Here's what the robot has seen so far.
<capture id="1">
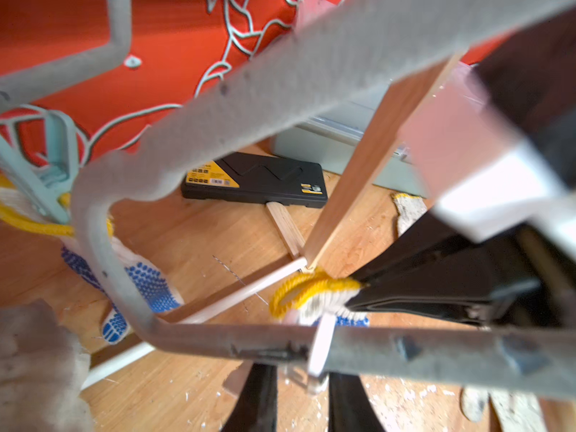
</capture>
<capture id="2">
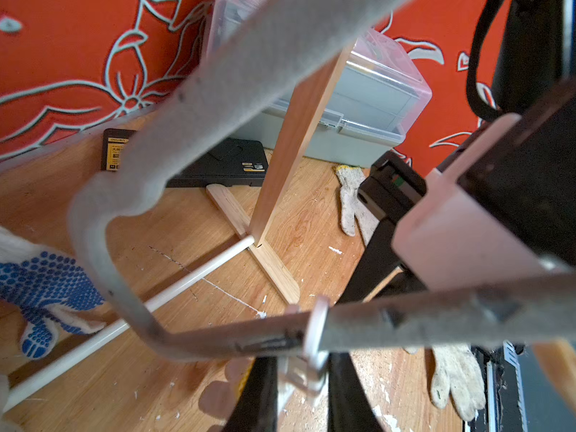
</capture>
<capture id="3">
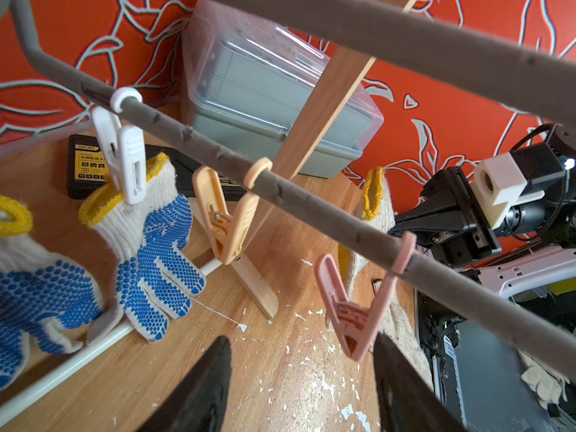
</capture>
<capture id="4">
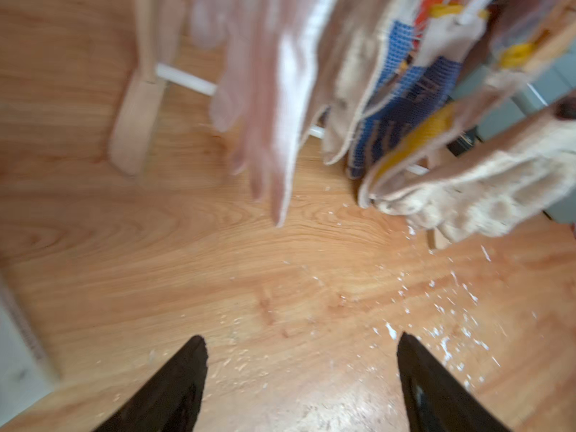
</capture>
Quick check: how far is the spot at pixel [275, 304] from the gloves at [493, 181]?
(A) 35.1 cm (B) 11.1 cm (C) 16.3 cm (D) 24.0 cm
D
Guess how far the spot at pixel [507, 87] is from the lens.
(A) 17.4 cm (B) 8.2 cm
A
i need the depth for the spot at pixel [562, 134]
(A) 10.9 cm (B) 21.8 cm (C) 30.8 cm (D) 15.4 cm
D
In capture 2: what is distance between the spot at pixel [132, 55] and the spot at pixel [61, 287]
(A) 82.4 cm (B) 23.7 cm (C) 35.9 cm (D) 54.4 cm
C
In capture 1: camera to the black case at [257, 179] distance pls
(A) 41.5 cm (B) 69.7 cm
A
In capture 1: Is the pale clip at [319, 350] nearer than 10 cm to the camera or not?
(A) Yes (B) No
A
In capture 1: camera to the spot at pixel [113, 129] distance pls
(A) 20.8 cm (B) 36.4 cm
B
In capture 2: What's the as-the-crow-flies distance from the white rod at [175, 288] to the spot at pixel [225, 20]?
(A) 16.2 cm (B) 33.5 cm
B
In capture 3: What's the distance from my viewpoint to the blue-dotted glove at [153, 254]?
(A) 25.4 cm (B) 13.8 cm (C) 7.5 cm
A
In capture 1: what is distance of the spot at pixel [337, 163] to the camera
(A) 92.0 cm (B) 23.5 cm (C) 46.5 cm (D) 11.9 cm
C
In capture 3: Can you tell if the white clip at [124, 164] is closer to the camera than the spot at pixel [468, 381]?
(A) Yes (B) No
A
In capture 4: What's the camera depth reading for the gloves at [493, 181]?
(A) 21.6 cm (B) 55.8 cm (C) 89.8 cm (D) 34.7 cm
A
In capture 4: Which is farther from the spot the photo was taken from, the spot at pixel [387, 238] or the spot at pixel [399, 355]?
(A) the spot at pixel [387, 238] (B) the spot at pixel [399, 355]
A
